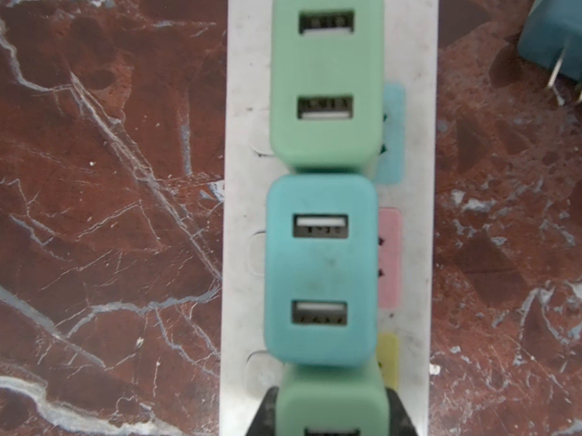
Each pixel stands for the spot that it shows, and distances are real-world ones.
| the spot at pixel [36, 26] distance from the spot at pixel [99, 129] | 2 in |
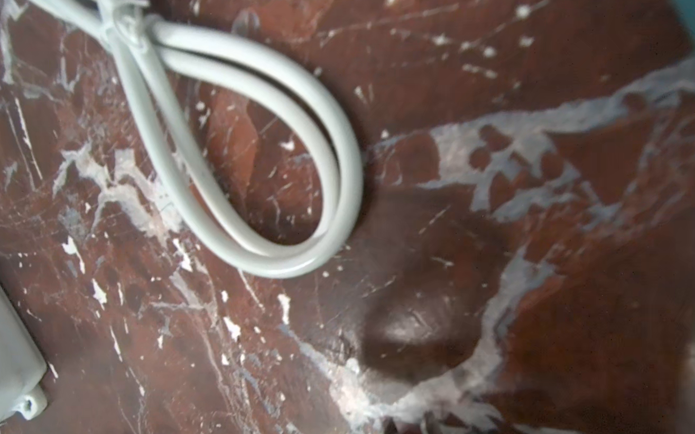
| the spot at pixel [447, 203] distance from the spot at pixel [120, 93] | 5 in |
